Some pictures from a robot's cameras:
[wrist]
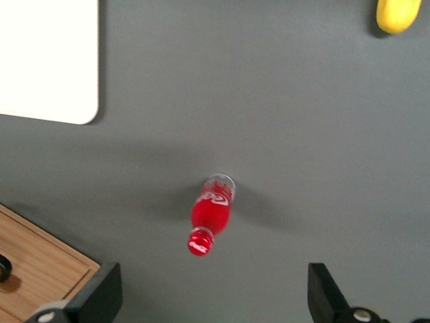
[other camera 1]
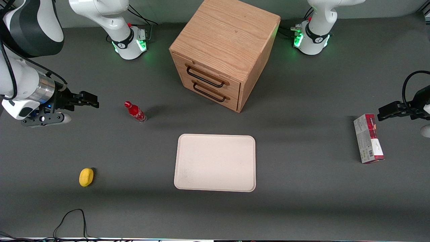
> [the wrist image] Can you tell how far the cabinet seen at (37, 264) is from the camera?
0.543 meters
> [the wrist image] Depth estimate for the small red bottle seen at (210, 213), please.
0.417 meters
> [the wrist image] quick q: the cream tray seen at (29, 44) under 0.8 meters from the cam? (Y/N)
Y
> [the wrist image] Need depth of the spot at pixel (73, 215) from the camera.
0.599 meters
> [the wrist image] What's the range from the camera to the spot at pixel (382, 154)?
0.499 meters
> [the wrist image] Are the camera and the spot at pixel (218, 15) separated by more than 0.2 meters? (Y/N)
Y
